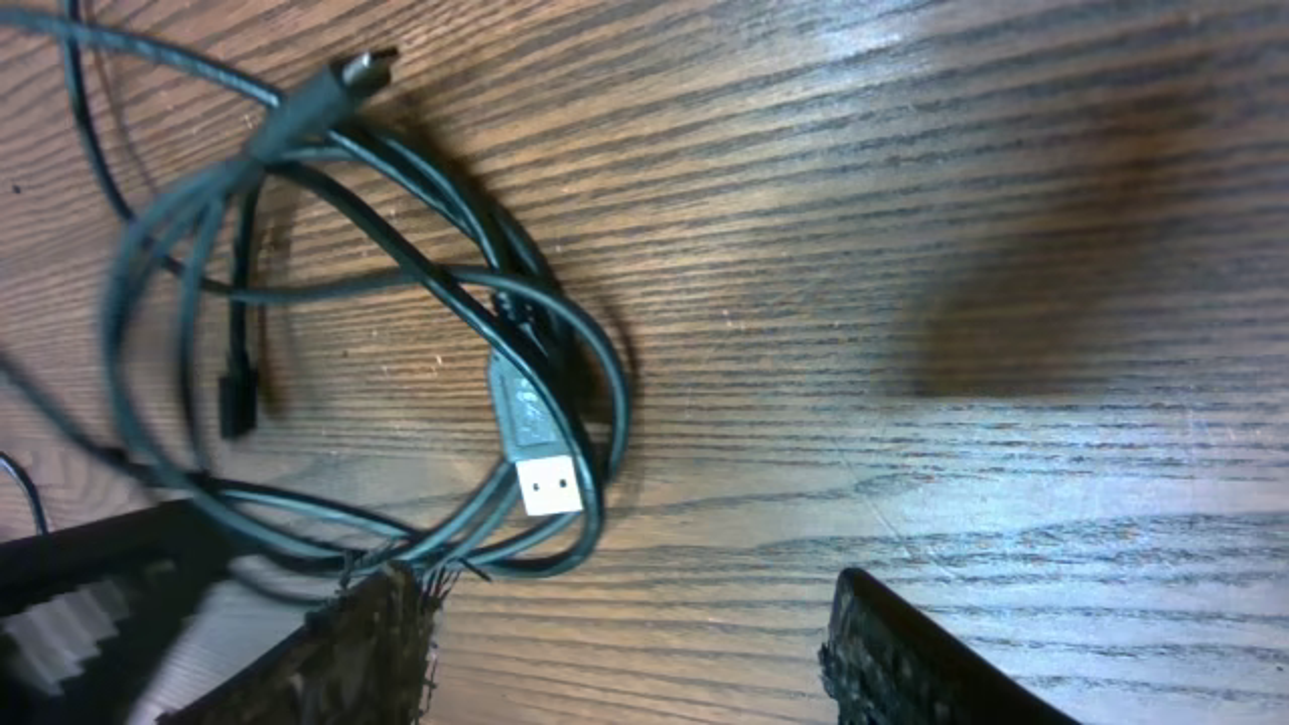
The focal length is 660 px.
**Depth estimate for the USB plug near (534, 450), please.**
I'd say 0.144 m.

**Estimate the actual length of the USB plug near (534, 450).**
It's 0.038 m long.

